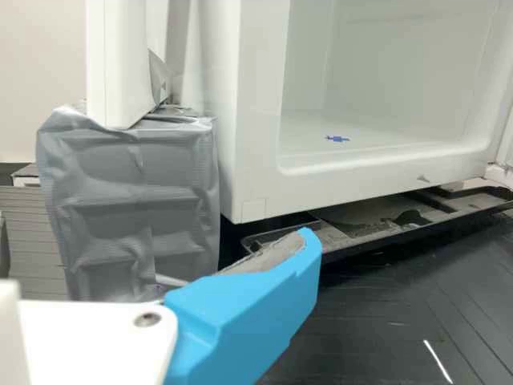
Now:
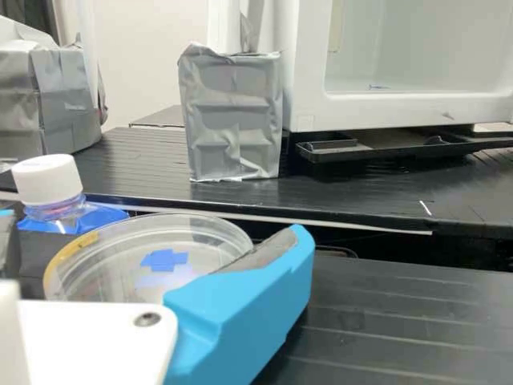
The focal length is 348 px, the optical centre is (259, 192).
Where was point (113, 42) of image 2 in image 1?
[7, 54]
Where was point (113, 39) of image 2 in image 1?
[7, 50]
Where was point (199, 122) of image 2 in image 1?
[82, 231]
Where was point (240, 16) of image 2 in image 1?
[148, 56]
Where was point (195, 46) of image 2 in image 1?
[63, 115]
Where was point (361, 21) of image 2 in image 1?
[307, 48]
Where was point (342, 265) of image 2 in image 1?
out of view
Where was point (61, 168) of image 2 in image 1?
out of view
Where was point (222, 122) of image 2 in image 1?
[122, 227]
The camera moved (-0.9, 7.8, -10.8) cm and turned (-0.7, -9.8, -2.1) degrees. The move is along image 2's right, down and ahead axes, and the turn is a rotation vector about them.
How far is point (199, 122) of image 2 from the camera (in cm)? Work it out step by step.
Same point in image 1: (82, 231)
Lens distortion: small
Corrected for the turn = (82, 231) rotated by (0.7, 9.8, 2.1) degrees = (151, 219)
Parallax in y = 219 - 122 = 97 px
Pixels from centre = 219 - 192 = 27 px
Depth = (focal length * move down - pixels from centre * move ahead) / parallax = (348 * 7.8 - 27 * (-10.8)) / 97 = (2714.4 - (-291.6)) / 97 = 3006 / 97 = 31.0 cm
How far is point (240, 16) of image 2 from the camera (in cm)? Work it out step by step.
Same point in image 1: (148, 56)
Lens distortion: small
Corrected for the turn = (148, 56) rotated by (0.7, 9.8, 2.1) degrees = (215, 53)
Parallax in y = 53 - 16 = 37 px
Pixels from centre = 53 - 192 = -139 px
Depth = (focal length * move down - pixels from centre * move ahead) / parallax = (348 * 7.8 - (-139) * (-10.8)) / 37 = (2714.4 - 1501.2) / 37 = 1213.2 / 37 = 32.8 cm
